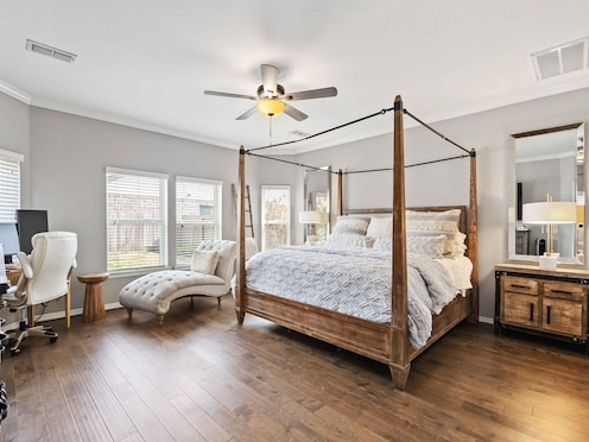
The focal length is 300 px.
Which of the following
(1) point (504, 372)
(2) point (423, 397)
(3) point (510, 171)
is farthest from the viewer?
(3) point (510, 171)

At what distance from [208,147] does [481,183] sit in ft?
14.1

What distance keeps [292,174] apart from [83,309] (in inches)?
170

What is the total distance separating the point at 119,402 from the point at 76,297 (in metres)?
2.58

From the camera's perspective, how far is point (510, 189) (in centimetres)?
383

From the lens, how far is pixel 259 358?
2724mm

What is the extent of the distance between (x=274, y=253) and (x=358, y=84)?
211cm

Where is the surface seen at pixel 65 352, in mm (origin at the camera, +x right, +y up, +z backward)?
(-2203, -1262, -2699)

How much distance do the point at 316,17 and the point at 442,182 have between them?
2.98 meters

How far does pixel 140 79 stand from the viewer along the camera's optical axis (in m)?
3.13

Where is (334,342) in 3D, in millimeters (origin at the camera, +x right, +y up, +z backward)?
(345, -1100, -2717)

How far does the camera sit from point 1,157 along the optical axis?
3.14 meters

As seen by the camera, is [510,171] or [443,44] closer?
[443,44]

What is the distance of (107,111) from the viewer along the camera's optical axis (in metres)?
4.00

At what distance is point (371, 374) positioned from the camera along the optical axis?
8.26 ft

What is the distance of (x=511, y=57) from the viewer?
2.94m

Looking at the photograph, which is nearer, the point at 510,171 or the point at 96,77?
the point at 96,77

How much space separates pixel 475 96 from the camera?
3767mm

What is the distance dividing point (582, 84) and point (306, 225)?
4.11 metres

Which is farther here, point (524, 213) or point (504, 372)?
point (524, 213)

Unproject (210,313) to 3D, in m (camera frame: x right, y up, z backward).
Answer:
(-1.19, -1.29, -4.09)

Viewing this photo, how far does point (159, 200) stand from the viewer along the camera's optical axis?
4.81 m

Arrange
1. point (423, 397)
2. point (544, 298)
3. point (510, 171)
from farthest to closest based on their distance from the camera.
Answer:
1. point (510, 171)
2. point (544, 298)
3. point (423, 397)
